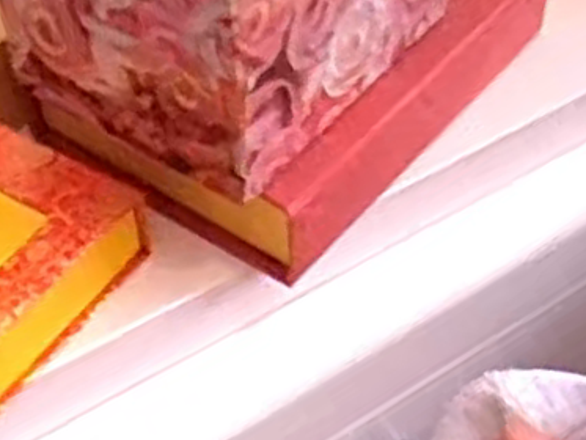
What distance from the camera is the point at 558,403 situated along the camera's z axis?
0.316m

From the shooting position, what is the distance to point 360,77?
36.1 cm

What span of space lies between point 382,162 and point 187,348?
92 mm

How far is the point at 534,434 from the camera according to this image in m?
0.303

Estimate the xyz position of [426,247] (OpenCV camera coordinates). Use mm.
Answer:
(81, 17, 662)

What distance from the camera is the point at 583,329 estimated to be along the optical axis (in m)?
0.633

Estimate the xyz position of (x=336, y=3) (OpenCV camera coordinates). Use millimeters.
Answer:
(13, -64, 322)

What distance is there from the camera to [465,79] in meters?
0.390

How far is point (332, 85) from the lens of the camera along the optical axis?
0.346 metres

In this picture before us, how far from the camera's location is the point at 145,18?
0.299m

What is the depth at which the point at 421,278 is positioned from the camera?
67.3cm

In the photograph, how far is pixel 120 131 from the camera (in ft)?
1.140

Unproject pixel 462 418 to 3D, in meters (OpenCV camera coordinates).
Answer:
(0.049, 0.058, 0.317)
